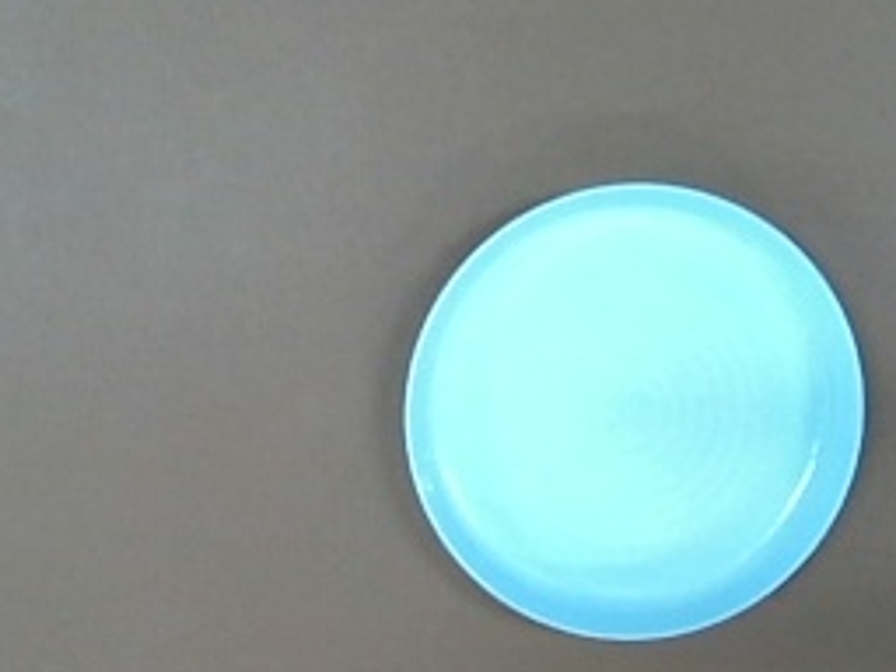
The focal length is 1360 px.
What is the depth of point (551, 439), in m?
0.569
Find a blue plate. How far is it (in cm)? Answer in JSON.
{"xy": [635, 383], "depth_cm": 56.3}
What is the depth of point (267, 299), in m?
0.566
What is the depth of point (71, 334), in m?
0.570
